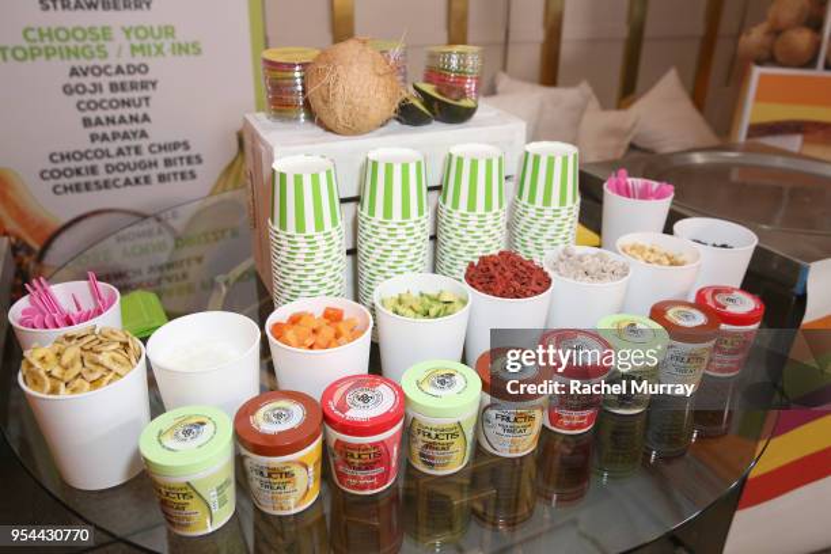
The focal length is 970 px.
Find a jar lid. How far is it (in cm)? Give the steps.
Location: (186, 440)
Endpoints: (141, 452), (230, 428)
Apparent size = sqrt((230 - 141)^2 + (452 - 428)^2) = 92 px
Actual size ≈ 9.2 cm
Distance from the camera = focal length * actual size / apparent size = 970 * 9.2 / 92 = 97.0 cm
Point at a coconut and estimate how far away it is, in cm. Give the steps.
Location: (352, 87)
Endpoints: (319, 53), (386, 121)
Apparent size = sqrt((386 - 319)^2 + (121 - 53)^2) = 95 px
Actual size ≈ 12.4 cm
Distance from the camera = focal length * actual size / apparent size = 970 * 12.4 / 95 = 126.6 cm
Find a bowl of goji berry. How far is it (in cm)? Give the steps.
Location: (504, 298)
Endpoints: (465, 359), (531, 261)
Apparent size = sqrt((531 - 465)^2 + (359 - 261)^2) = 118 px
Actual size ≈ 14.4 cm
Distance from the camera = focal length * actual size / apparent size = 970 * 14.4 / 118 = 118.4 cm
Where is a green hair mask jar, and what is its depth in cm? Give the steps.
Location: (192, 467)
Endpoints: (182, 406), (201, 534)
Apparent size = sqrt((201 - 182)^2 + (534 - 406)^2) = 129 px
Actual size ≈ 13.0 cm
Distance from the camera = focal length * actual size / apparent size = 970 * 13.0 / 129 = 97.8 cm
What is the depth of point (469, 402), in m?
1.035
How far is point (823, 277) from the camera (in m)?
1.383
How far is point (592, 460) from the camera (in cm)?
110.7
